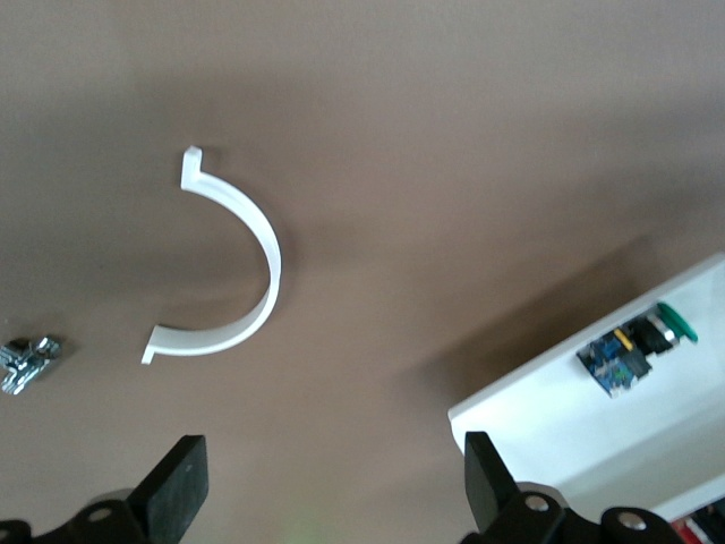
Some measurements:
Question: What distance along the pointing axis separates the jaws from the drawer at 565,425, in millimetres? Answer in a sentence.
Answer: Looking down the gripper's axis, the fingertips are behind the drawer at 565,425 by 251 mm.

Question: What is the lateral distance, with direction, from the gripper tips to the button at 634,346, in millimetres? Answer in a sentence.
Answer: The horizontal offset in the image from the tool tip to the button at 634,346 is 211 mm to the right.

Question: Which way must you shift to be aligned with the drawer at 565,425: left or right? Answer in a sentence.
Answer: The side of the gripper that the drawer at 565,425 is on is the right.

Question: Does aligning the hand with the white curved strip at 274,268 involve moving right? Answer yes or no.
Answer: no

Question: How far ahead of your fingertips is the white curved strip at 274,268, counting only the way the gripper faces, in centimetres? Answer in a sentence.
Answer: The forward offset of the white curved strip at 274,268 from the gripper's fingertips along the approach axis is 19.9 cm.

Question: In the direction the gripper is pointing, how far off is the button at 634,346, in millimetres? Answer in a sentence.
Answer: Counting only the direction the gripper points, the button at 634,346 is ahead of the jaw tips by 163 mm.

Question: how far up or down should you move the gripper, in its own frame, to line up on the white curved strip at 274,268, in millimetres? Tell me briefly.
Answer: It's 52 mm up.

